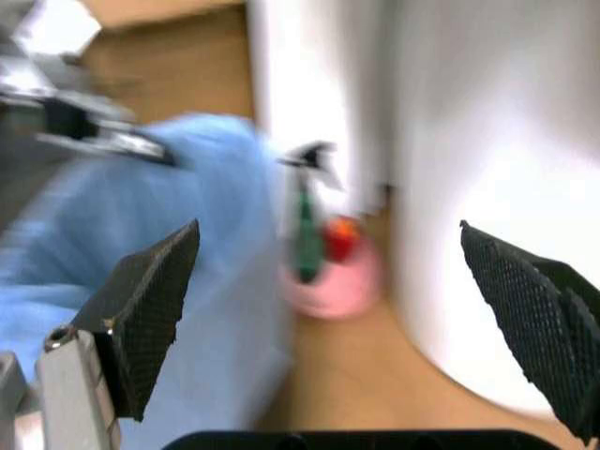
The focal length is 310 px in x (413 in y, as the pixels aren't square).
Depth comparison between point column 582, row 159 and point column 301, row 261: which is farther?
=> Looks like point column 301, row 261.
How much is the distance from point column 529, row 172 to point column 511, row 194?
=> The distance is about 2.3 centimetres.
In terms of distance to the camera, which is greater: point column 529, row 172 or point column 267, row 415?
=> Looks like point column 267, row 415.
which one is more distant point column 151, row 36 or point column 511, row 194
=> That's point column 151, row 36.
